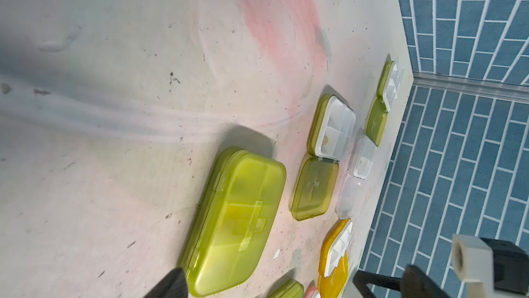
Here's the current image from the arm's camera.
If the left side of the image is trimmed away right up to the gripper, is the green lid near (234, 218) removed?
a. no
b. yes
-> b.
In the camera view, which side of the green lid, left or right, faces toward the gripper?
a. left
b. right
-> b.
